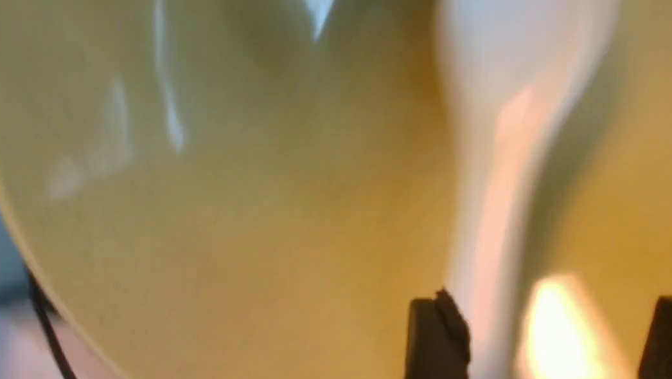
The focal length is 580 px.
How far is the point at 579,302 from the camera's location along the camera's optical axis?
0.21 metres

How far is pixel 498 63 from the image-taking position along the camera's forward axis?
0.19 metres

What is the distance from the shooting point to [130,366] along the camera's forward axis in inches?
6.61

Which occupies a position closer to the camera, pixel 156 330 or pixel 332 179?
pixel 156 330

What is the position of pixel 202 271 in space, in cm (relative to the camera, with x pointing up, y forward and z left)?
(-2.6, 18.6, 4.3)

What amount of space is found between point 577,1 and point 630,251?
85 mm

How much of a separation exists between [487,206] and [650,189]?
0.05 meters

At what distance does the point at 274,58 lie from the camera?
20.5 centimetres

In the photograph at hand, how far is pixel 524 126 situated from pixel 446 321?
0.11 metres

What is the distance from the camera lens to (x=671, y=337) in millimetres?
99

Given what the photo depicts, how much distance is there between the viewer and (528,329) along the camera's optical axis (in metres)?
0.21

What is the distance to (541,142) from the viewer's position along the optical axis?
0.19 meters

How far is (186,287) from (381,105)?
3.50 inches

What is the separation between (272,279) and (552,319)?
0.10m

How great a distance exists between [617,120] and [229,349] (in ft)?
0.47

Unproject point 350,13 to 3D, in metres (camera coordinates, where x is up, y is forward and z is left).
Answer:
(0.059, 0.195, -0.005)

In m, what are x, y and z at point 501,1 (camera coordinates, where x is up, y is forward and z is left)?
(0.058, 0.180, -0.051)

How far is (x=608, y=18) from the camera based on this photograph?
7.05 inches

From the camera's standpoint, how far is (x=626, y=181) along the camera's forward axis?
0.634 ft
